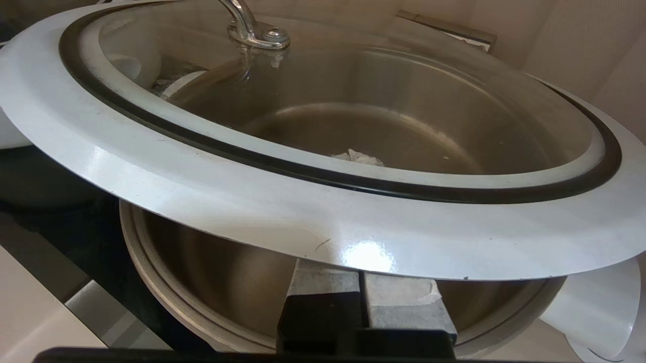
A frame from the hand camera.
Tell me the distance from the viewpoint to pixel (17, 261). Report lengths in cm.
About 31.0 cm
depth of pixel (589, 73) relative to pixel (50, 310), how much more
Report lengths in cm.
About 5.5 cm
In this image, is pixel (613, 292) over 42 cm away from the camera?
No
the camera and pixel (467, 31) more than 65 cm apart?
No
